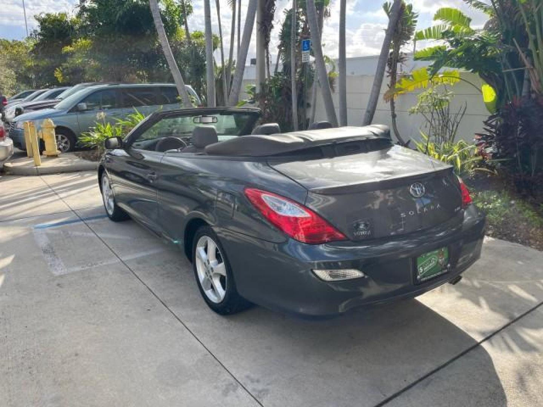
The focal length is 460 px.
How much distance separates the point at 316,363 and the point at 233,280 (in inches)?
30.2

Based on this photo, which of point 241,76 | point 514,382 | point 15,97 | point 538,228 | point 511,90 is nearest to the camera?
point 514,382

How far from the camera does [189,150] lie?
4.05m

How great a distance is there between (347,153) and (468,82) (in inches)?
232

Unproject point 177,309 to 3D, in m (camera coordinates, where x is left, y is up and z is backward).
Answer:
(0.73, -0.82, -3.53)

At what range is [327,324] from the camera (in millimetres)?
2977

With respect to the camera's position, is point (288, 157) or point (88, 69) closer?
point (288, 157)

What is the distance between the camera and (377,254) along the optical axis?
263cm

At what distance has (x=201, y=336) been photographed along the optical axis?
3.15 meters

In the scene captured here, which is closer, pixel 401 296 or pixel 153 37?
pixel 401 296

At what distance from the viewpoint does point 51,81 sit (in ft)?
110

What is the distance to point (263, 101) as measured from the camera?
487 inches

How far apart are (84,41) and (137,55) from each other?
118 inches

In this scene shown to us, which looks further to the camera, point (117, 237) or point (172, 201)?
point (117, 237)

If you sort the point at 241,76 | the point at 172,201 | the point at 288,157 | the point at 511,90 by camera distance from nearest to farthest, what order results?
the point at 288,157 → the point at 172,201 → the point at 511,90 → the point at 241,76

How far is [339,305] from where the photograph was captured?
2.61 metres

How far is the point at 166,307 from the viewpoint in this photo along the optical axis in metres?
3.57

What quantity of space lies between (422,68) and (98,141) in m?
7.05

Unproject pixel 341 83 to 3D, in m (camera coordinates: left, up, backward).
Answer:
(-1.37, 2.33, -8.91)

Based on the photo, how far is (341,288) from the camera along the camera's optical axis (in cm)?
258

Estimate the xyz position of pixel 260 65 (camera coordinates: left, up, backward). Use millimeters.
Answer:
(323, 4001, -13312)

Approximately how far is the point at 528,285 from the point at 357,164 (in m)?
1.95

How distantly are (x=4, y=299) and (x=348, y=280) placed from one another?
113 inches
